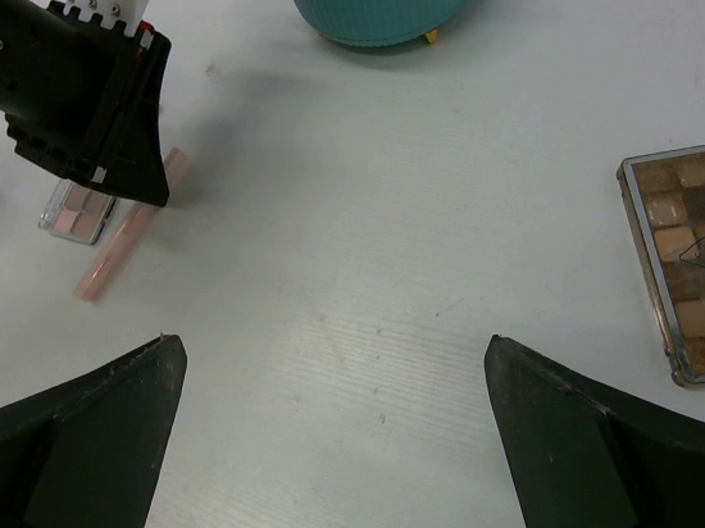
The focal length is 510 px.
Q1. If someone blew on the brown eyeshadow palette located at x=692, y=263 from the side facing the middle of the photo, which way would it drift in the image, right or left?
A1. right

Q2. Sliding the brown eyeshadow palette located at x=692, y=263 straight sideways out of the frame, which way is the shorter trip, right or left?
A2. right

